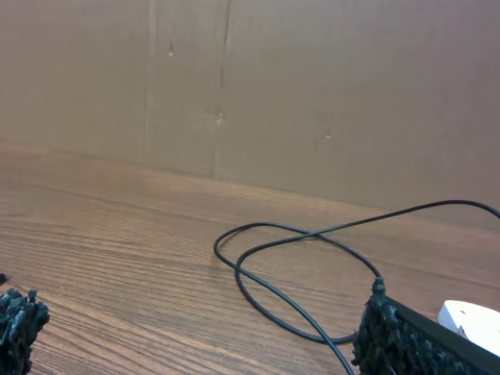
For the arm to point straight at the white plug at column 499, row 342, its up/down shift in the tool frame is 6 in down.
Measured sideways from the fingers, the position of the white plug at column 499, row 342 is 9 in right.
